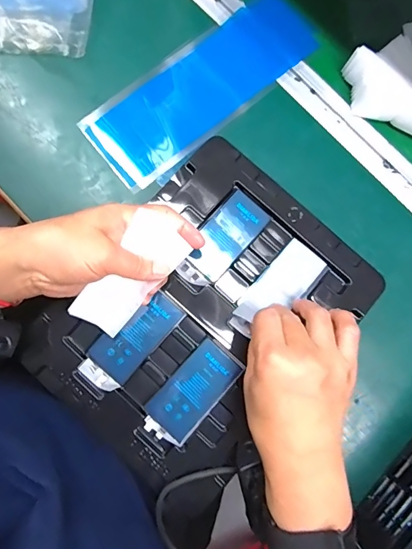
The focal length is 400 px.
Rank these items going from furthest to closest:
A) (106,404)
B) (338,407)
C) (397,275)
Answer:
(397,275) > (106,404) > (338,407)

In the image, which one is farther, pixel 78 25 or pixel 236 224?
pixel 78 25

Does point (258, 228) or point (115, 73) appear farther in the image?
point (115, 73)

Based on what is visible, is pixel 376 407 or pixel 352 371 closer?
pixel 352 371

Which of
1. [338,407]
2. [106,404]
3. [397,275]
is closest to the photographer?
[338,407]

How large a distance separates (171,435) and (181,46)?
396mm

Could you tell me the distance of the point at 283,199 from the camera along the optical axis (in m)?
0.380

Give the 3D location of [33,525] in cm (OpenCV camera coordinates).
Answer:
(-9.5, 13.8, 23.3)

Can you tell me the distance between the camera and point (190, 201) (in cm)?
37.8

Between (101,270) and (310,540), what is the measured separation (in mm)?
228

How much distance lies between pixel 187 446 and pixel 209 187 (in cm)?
23.3

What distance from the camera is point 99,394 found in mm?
360

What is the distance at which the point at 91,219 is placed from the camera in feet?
0.964

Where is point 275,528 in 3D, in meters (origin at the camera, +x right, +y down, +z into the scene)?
(0.048, 0.175, 0.290)

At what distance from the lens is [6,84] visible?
42.1 cm

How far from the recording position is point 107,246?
288mm

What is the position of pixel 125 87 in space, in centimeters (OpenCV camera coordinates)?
(-8.6, -20.0, 42.2)

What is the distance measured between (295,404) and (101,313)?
16.3cm

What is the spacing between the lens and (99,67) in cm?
42.1

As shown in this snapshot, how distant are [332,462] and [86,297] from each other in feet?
0.708

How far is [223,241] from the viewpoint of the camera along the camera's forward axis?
380 mm

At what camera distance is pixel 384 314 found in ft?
1.348

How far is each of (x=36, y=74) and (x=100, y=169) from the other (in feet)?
0.420
